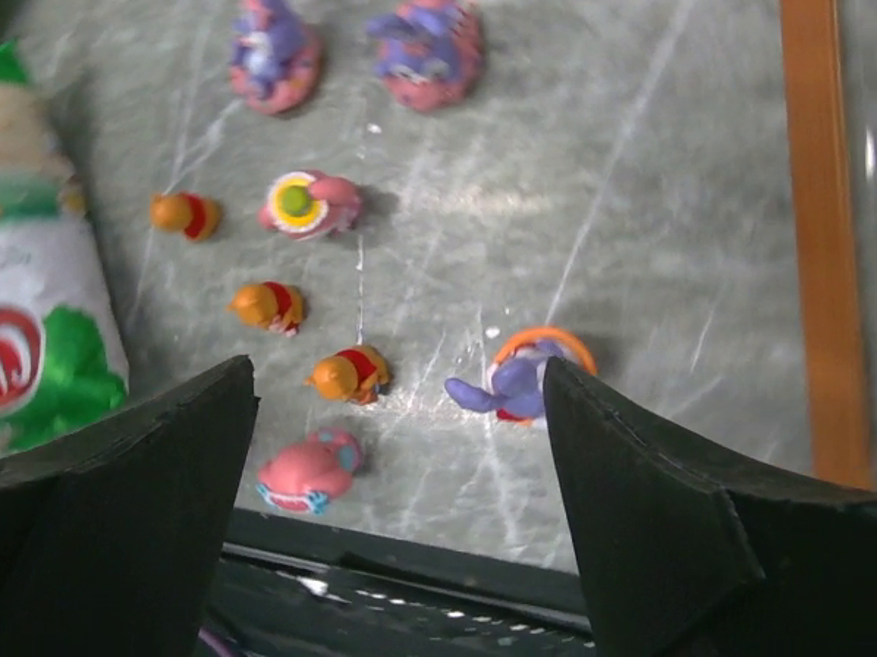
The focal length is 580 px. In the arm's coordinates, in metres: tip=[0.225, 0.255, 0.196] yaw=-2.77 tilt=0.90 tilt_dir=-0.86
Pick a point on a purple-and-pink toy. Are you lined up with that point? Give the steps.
Purple-and-pink toy: at (279, 52)
Going straight down, the gripper lands at: (543, 321)
Offset right in the image ≈ -0.143 m
Offset up in the image ≈ 0.154 m
Image right, in the arm's axes = (cos(yaw), sin(yaw)) = (cos(-2.77), sin(-2.77)) = (-0.932, -0.363)
Image up, in the arm's axes = (-sin(yaw), cos(yaw)) = (0.363, -0.932)
Move = offset right × image right + offset up × image up = -0.143 × (-0.932, -0.363) + 0.154 × (0.363, -0.932) = (0.189, -0.092) m
Goal = tip + move = (0.225, 0.255) + (0.189, -0.092) = (0.414, 0.163) m
Length of the move = √(0.189² + (-0.092)²) = 0.210 m
Lined up (within 0.02 m)? 0.210 ≥ 0.02, so no
